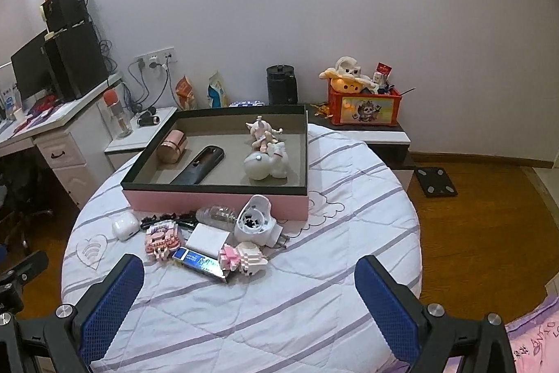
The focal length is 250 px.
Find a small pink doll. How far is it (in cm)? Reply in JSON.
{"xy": [263, 130], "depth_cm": 45.4}
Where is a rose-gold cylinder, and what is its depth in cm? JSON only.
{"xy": [171, 147], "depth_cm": 44.3}
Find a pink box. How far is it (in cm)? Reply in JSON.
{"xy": [211, 200], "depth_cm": 34.0}
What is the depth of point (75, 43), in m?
0.880
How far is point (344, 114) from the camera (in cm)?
104.1
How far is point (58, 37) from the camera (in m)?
0.765
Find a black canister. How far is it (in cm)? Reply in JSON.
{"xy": [282, 83], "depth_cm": 107.3}
